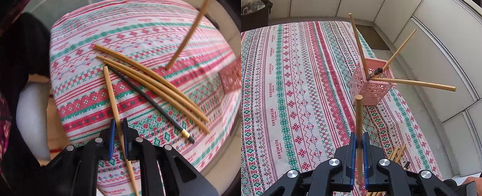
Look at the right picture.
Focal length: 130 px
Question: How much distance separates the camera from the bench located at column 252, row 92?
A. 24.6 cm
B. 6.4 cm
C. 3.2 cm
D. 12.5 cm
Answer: A

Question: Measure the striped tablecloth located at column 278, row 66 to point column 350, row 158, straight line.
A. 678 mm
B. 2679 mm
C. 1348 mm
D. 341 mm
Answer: D

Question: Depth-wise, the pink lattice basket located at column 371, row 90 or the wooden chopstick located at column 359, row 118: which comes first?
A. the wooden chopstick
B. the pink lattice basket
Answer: A

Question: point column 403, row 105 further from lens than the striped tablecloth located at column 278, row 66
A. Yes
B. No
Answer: A

